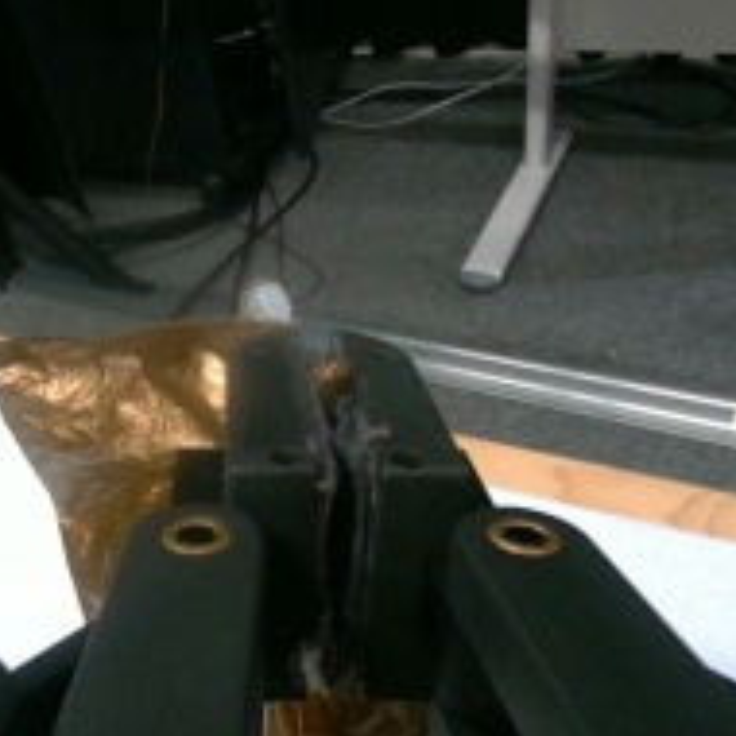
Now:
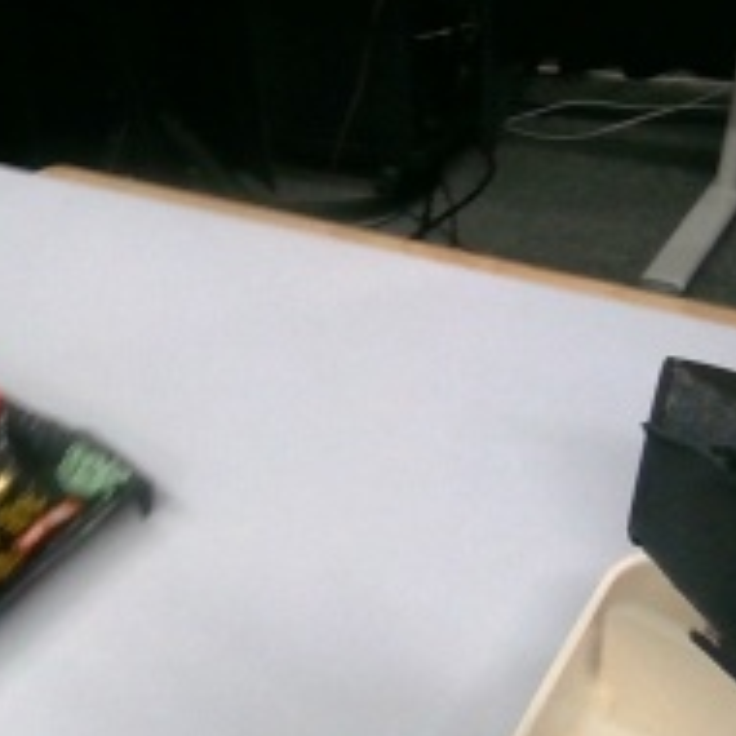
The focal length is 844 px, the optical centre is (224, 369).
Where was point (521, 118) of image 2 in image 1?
[339, 107]
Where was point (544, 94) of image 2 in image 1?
[361, 79]
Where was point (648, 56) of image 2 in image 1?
[455, 33]
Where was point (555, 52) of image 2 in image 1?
[367, 34]
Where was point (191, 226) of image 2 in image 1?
out of view
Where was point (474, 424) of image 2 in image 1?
hidden
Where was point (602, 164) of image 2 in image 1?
[419, 150]
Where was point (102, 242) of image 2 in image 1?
out of view
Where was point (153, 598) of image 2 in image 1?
out of view
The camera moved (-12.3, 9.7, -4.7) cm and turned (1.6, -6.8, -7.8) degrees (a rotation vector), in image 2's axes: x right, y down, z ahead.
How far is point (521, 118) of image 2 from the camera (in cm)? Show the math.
In image 1: (339, 107)
Lens distortion: small
With the camera's turn undone = (339, 107) rotated by (-1.6, 6.8, 7.8) degrees = (475, 151)
Shift in x = 475 - 521 = -46 px
Pixels from centre = 475 - 224 = 251 px
Depth = (focal length * move right - pixels from centre * move ahead) / shift = (844 * (-12.3) - 251 * (-4.7)) / (-46) = (-10381.2 - (-1179.7)) / (-46) = -9201.5 / (-46) = 200.0 cm
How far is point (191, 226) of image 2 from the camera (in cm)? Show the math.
In image 1: out of view, so can't triangulate
Depth by eye ≈ 59.9 cm
